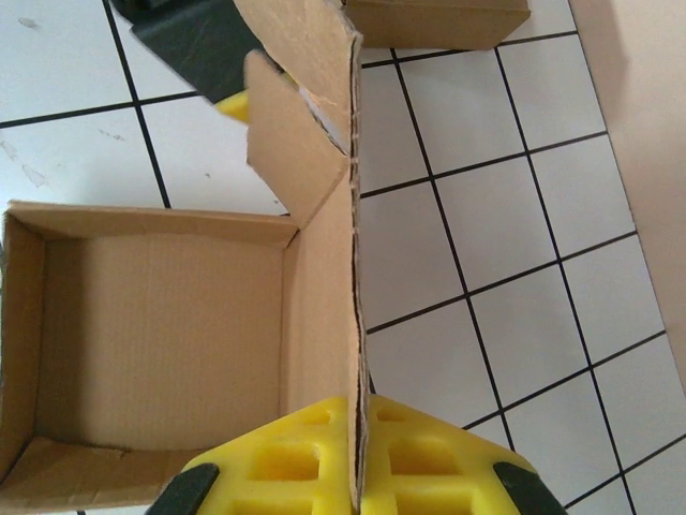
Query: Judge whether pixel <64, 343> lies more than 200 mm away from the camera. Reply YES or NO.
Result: YES
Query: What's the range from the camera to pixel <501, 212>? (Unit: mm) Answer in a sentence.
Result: From where the picture was taken, pixel <501, 212> is about 361 mm away.
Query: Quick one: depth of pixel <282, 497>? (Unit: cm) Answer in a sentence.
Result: Seen from the camera, pixel <282, 497> lies at a depth of 5.7 cm.
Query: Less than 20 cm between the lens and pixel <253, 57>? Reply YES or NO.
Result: YES
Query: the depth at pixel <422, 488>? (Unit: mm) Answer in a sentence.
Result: The distance between the lens and pixel <422, 488> is 57 mm.
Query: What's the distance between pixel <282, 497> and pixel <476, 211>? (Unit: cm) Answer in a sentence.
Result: The segment joining pixel <282, 497> and pixel <476, 211> has a length of 32.9 cm.
